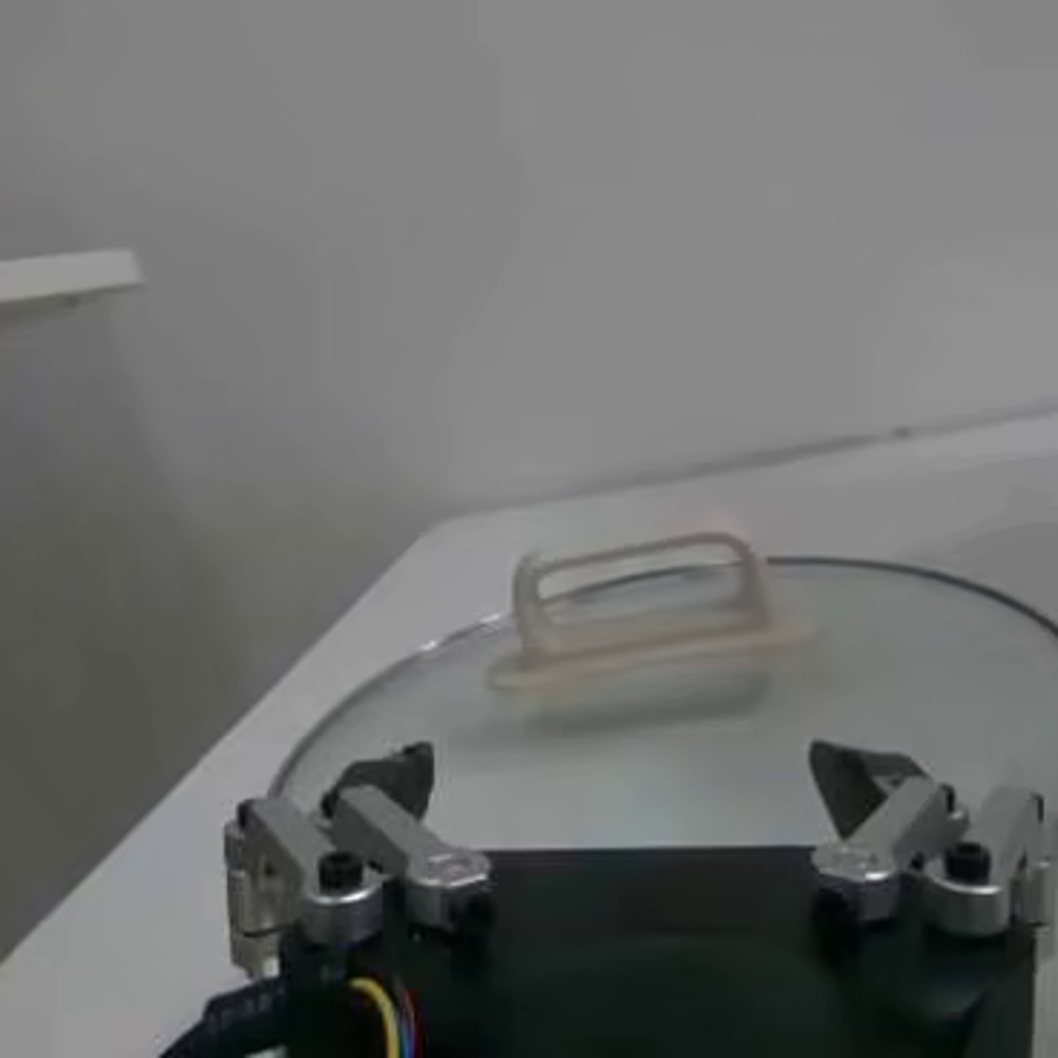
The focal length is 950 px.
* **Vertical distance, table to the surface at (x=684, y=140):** 22.2 centimeters
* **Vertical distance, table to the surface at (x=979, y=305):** 7.9 centimeters
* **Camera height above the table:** 16.0 centimeters
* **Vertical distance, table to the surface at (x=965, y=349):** 5.3 centimeters
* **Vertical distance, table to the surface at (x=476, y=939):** 8.2 centimeters
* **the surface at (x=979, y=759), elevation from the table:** 0.0 centimeters
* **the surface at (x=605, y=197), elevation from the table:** 19.8 centimeters
